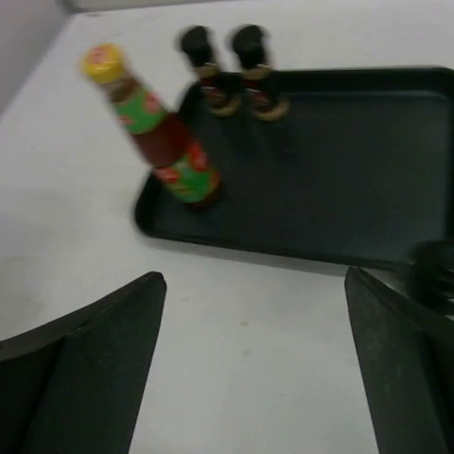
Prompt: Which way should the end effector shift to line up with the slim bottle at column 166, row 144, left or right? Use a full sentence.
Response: With respect to the fingers, the slim bottle at column 166, row 144 is located on the left.

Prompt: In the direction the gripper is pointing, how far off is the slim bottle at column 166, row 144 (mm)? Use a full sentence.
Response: The axial distance from the jaws to the slim bottle at column 166, row 144 is 193 mm.

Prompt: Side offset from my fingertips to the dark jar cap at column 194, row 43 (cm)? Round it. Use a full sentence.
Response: The arm's lateral step to align the jaws with the dark jar cap at column 194, row 43 is 7 cm left.

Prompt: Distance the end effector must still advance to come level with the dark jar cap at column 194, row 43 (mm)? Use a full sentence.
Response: In the pointing direction, the distance still to close between the jaws and the dark jar cap at column 194, row 43 is 328 mm.

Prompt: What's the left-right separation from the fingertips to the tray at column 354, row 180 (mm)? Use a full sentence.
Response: In the left-right direction, the tray at column 354, row 180 is displaced from the claw by 99 mm right.

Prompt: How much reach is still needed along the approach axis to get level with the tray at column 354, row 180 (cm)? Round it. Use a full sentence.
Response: The fingertips would come level with the tray at column 354, row 180 after a forward move of 21 cm.

